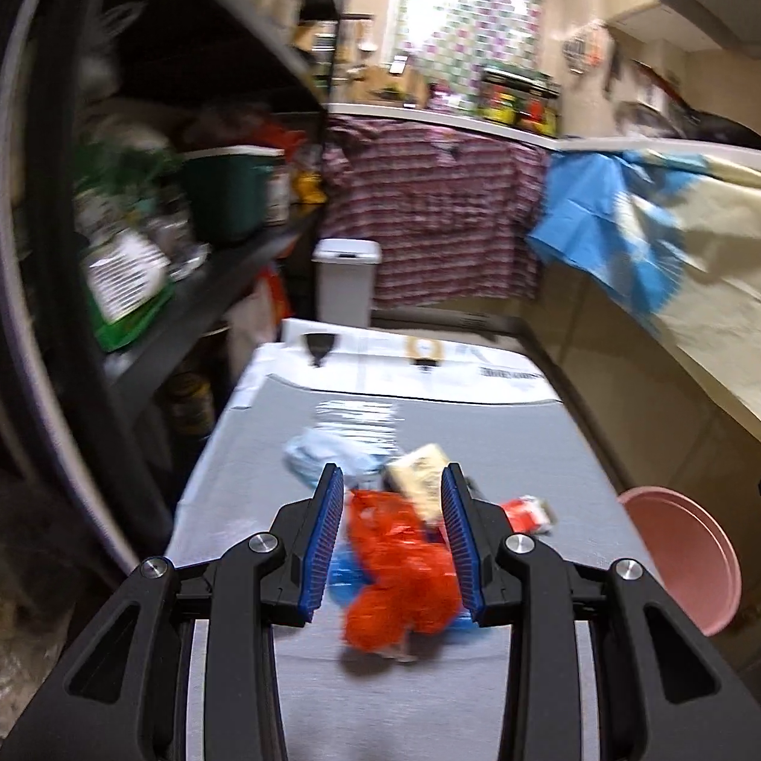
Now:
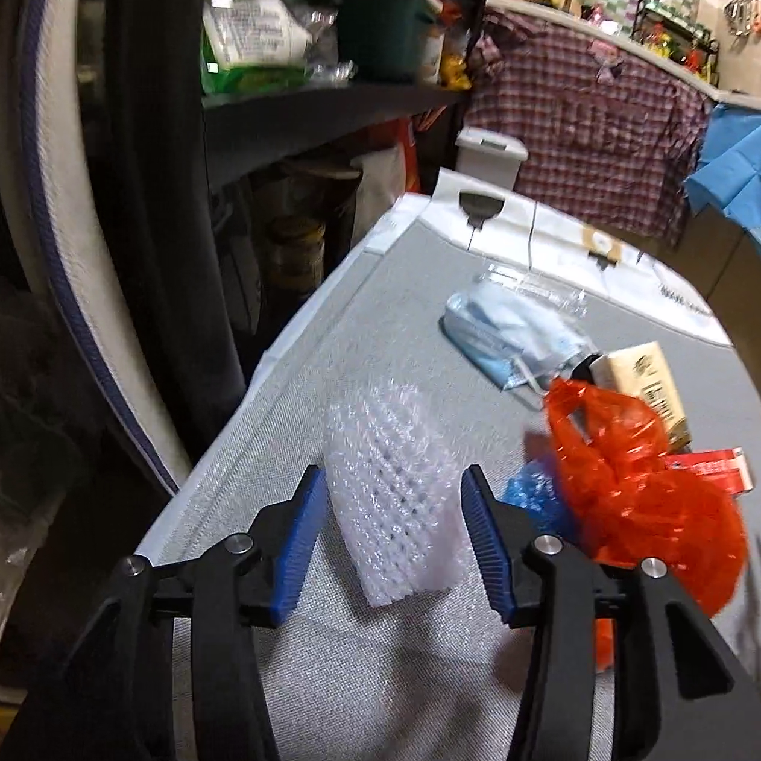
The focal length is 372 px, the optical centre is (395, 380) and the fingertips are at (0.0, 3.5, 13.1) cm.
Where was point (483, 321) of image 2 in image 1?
[309, 457]
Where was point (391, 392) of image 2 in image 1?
[259, 517]
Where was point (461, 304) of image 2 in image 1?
[294, 447]
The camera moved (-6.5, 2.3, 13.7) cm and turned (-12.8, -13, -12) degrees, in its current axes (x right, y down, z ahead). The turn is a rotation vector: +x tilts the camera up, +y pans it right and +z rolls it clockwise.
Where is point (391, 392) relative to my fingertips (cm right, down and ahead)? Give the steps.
In image 1: (259, 517)
Lens distortion: too large to triangulate
Estimated depth ≈ 15.6 cm
Right of the camera = (x - centre x) * depth / focal length = (391 - 395) * 15.6 / 372 = -0.2 cm
Down from the camera = (y - centre y) * depth / focal length = (392 - 380) * 15.6 / 372 = 0.5 cm
Offset = (right, down, depth) - fingertips = (-0.2, 0.5, 15.6) - (0.0, 3.5, 13.1) = (-0.2, -3.0, 2.5) cm
Is that point where the fingertips would close? no
